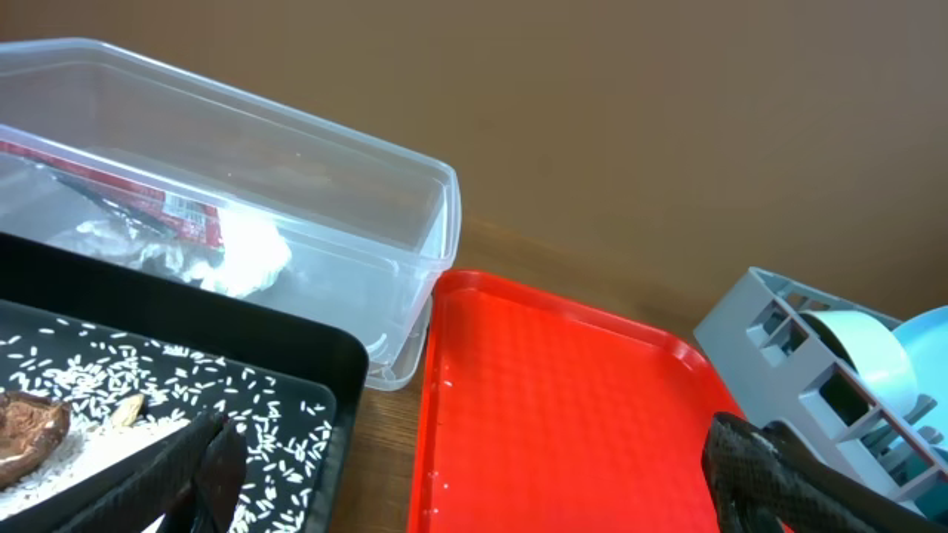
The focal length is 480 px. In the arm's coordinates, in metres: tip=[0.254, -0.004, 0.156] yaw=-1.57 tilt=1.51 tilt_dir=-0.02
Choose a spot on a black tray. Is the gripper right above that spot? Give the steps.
Black tray: at (57, 282)
Spot straight below the gripper: below the picture
Gap right in the picture ≈ -0.199 m
Gap up in the picture ≈ 0.163 m
Picture right, in the arm's axes = (cos(yaw), sin(yaw)) = (cos(-1.57), sin(-1.57)) = (0.001, -1.000)
Picture up, in the arm's axes = (-sin(yaw), cos(yaw)) = (1.000, 0.001)
Move = gap right × picture right + gap up × picture up = -0.199 × (0.001, -1.000) + 0.163 × (1.000, 0.001) = (0.163, 0.199) m
Target = tip + move = (0.254, -0.004) + (0.163, 0.199) = (0.417, 0.195) m
Length of the move = √(0.163² + 0.199²) = 0.257 m
Lined up (within 0.02 m)? 0.257 ≥ 0.02, so no
